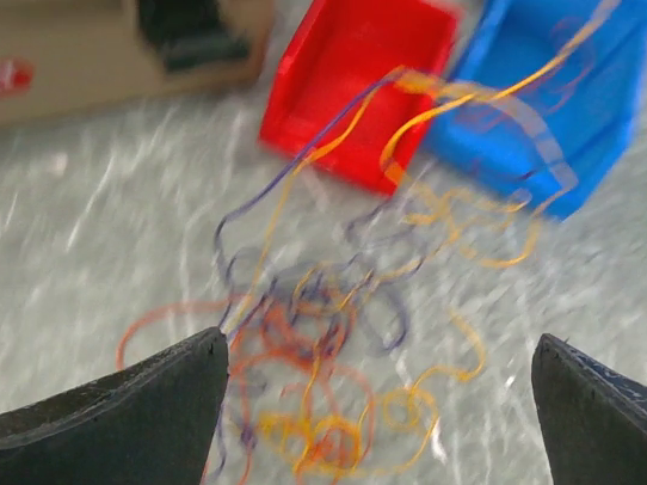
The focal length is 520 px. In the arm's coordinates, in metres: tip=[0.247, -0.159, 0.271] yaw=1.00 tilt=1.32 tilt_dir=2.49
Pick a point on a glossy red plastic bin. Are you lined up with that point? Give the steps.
Glossy red plastic bin: at (371, 31)
Where the gripper would land if lowered straight down: (284, 440)
Error right in the image ≈ 0.039 m
Error up in the image ≈ 0.378 m
Image right, in the arm's axes = (cos(yaw), sin(yaw)) = (cos(1.00), sin(1.00)) = (0.540, 0.841)
Image up, in the arm's axes = (-sin(yaw), cos(yaw)) = (-0.841, 0.540)
Move = error right × image right + error up × image up = 0.039 × (0.540, 0.841) + 0.378 × (-0.841, 0.540) = (-0.297, 0.237) m
Goal = tip + move = (0.247, -0.159) + (-0.297, 0.237) = (-0.050, 0.078) m
Length of the move = √((-0.297)² + 0.237²) = 0.380 m
Lined up (within 0.02 m)? 0.380 ≥ 0.02, so no
